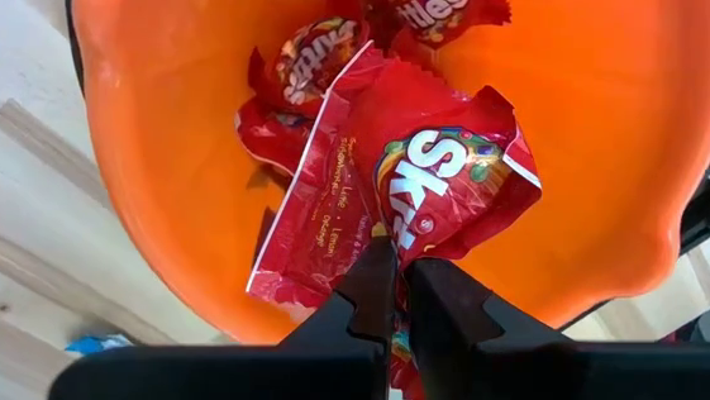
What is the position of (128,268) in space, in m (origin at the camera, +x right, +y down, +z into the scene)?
(-0.143, 0.043, 0.265)

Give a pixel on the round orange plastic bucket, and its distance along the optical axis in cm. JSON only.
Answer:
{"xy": [600, 157], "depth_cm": 14.2}

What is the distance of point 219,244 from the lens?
0.13 metres

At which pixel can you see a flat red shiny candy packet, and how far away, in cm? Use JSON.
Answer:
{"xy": [396, 201], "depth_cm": 10.0}

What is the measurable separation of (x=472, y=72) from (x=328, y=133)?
3.85 inches

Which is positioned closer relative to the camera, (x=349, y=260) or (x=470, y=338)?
(x=470, y=338)

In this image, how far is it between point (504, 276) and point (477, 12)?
0.11m

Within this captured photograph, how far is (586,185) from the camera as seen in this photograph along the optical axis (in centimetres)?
14.7

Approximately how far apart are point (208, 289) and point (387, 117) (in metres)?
0.07

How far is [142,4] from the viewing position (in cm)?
8.6

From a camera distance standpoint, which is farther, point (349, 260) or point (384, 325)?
point (349, 260)

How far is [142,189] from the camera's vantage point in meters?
0.10

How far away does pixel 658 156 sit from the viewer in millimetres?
125

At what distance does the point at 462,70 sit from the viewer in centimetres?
19.1

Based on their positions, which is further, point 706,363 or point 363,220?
point 363,220

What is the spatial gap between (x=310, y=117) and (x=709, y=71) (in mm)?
136

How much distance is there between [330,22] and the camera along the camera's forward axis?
0.579ft

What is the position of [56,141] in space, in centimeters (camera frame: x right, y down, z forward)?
(-15.9, -3.1, 22.3)

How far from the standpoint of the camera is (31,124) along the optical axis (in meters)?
0.22
